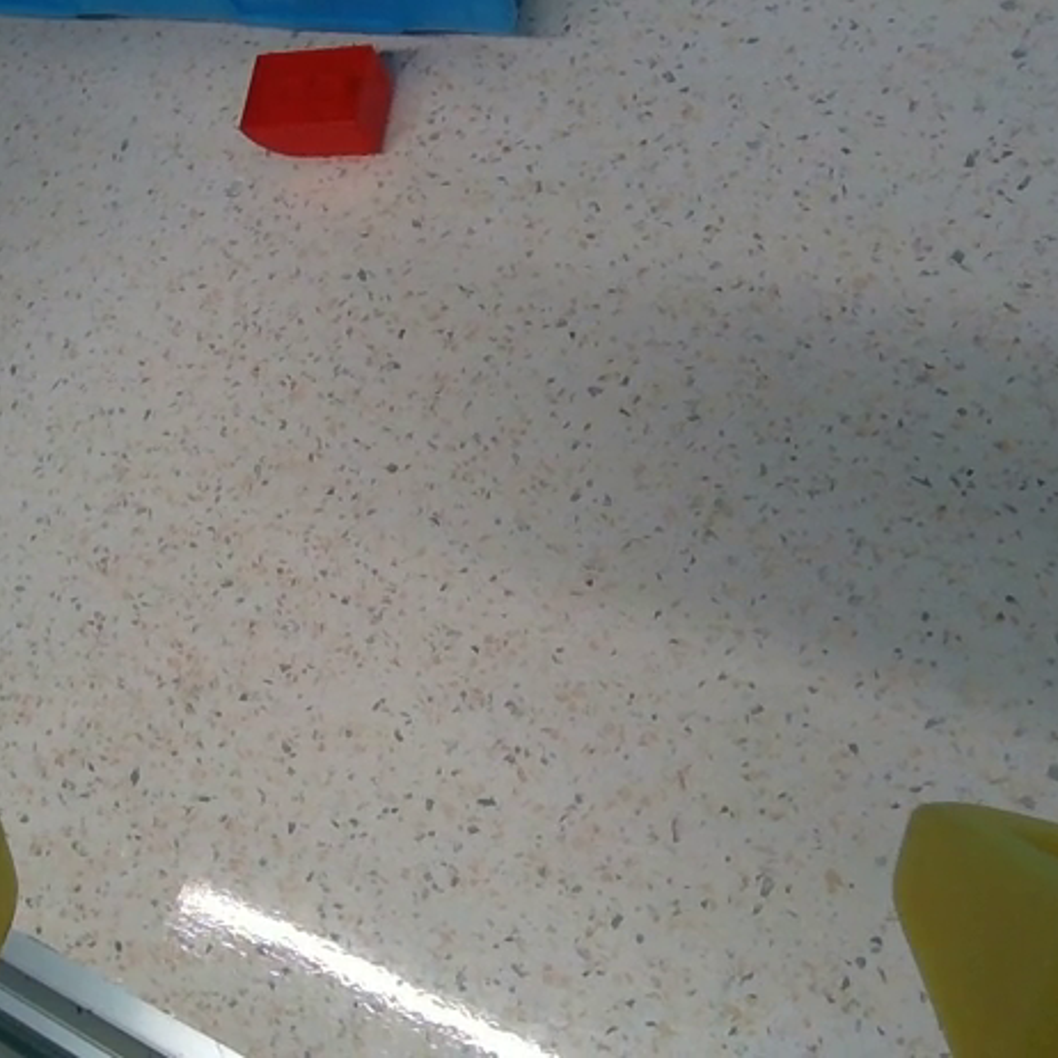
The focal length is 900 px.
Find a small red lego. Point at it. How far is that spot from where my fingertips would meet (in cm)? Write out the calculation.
Where the fingertips would meet: at (451, 850), depth ≈ 9.3 cm
Small red lego: at (314, 101), depth ≈ 32.0 cm
Ahead = object depth - fingertip depth = 32.0 - 9.3 = 22.7 cm
Right of the fingertips ≈ -4.6 cm
Down from the fingertips ≈ -18.4 cm
Total distance = sqrt(ahead^2 + right^2 + down^2) = sqrt(22.7^2 + (-4.6)^2 + (-18.4)^2) = 29.6 cm
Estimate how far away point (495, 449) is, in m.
0.291
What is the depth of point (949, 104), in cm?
27.0
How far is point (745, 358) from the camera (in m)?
0.272
